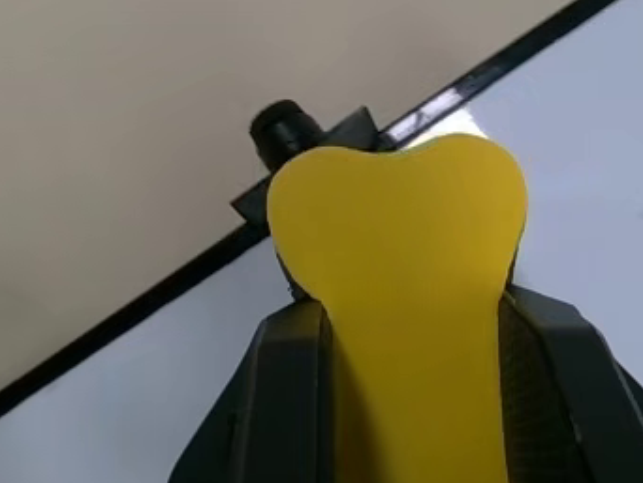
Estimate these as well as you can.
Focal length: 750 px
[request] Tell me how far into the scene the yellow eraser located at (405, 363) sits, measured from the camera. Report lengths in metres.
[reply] 0.094 meters.
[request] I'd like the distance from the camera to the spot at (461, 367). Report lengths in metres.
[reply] 0.094 meters.
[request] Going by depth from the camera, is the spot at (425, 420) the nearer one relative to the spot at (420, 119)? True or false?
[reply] True.
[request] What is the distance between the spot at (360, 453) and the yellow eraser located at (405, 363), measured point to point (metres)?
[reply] 0.013 meters.
